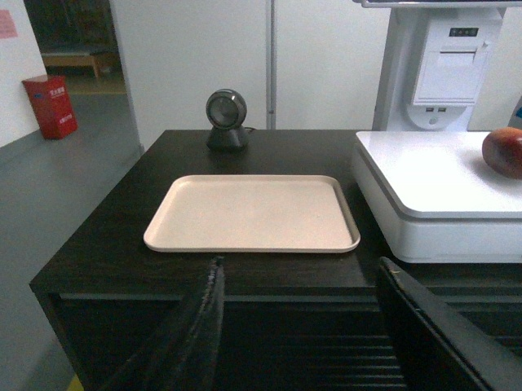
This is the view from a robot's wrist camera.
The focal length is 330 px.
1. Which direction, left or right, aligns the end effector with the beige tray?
Left.
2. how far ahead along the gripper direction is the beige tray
37.0 centimetres.
